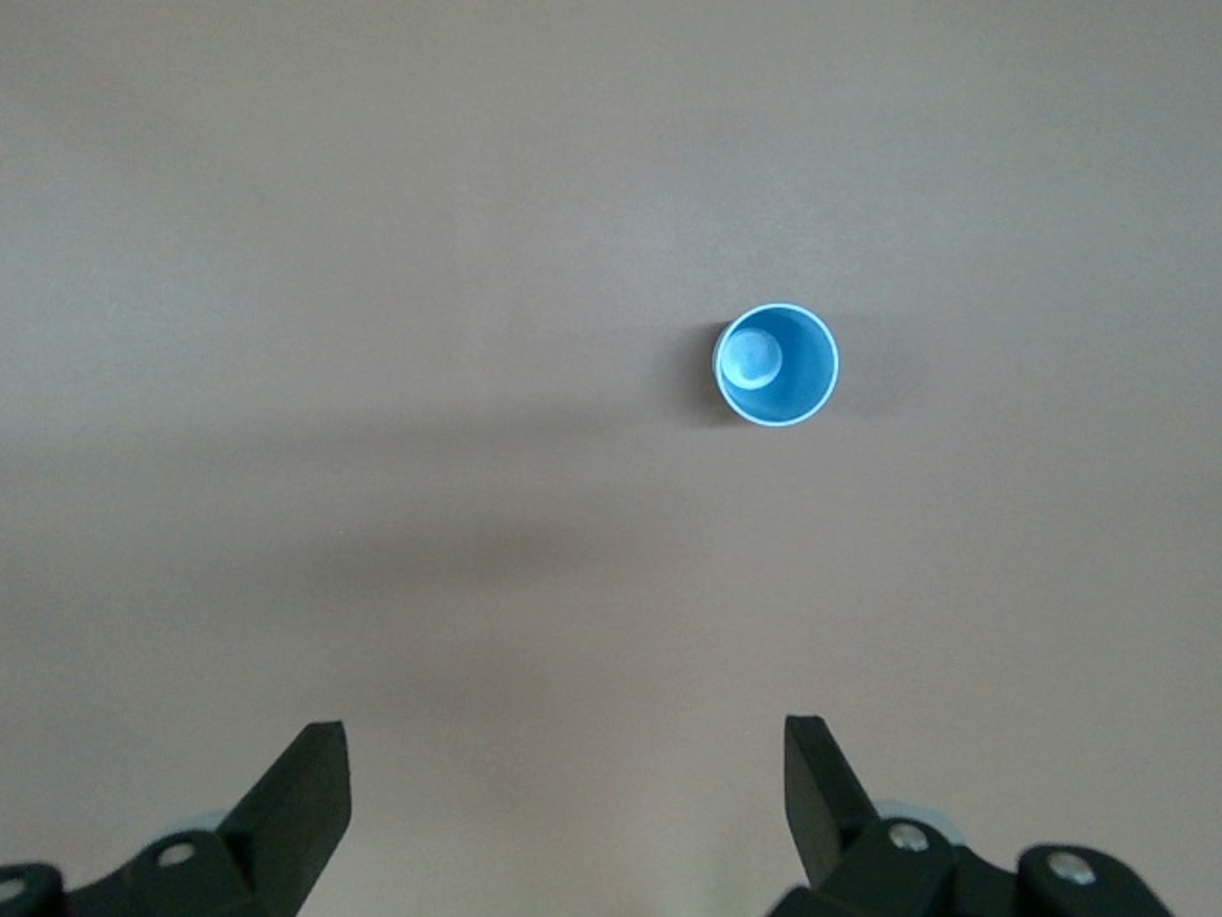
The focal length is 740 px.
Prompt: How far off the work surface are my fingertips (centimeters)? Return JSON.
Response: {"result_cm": 43.2}

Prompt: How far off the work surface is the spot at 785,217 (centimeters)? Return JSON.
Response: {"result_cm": 0.0}

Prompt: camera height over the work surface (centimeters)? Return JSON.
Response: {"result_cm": 58.2}

